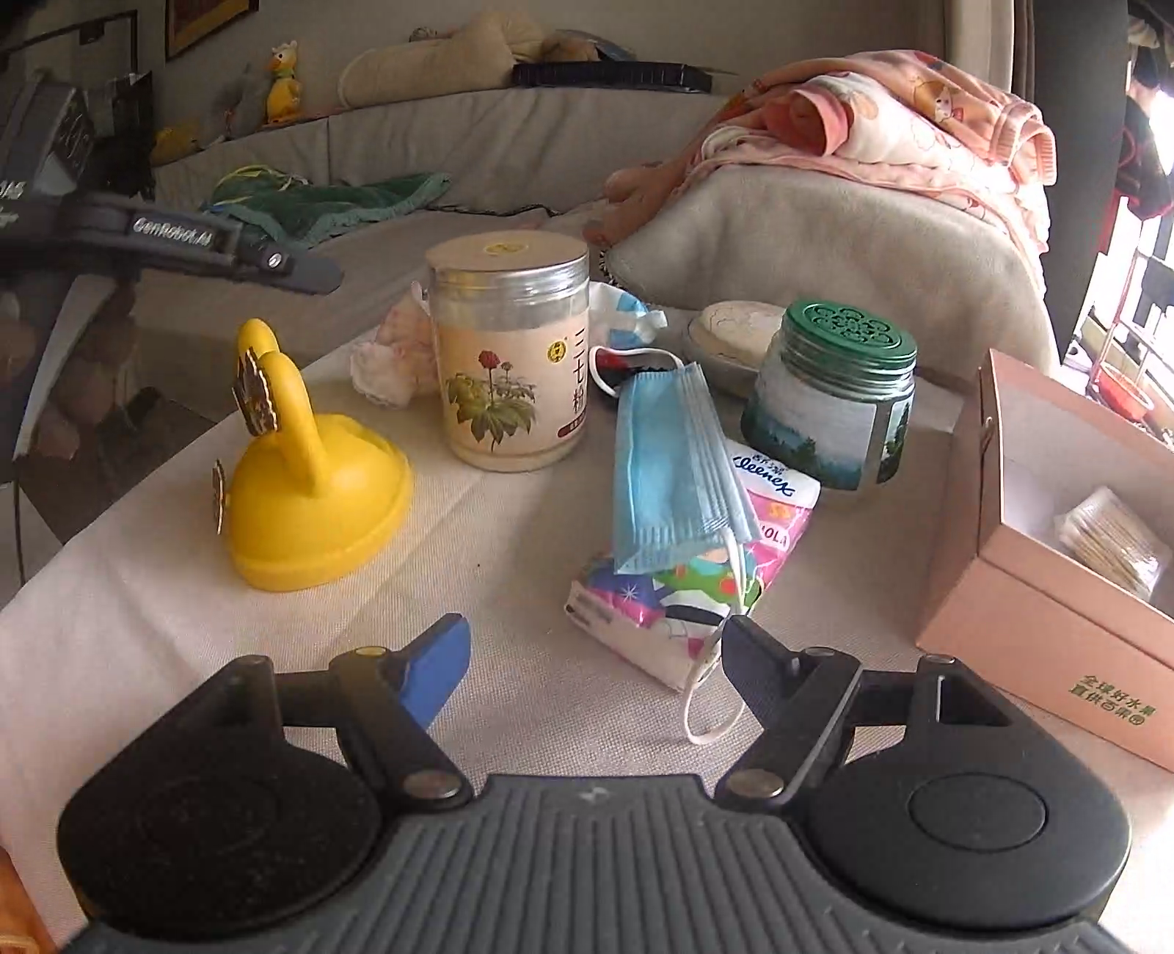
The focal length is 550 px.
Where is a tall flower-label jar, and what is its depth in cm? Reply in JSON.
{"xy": [514, 353], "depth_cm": 22.5}
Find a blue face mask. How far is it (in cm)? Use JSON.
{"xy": [672, 470], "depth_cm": 21.1}
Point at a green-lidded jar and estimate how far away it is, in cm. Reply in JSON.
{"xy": [837, 397], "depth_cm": 21.4}
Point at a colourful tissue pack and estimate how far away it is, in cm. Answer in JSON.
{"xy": [690, 573], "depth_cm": 17.8}
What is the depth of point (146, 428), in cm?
94.4
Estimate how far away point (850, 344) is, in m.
0.21
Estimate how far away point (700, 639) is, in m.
0.16
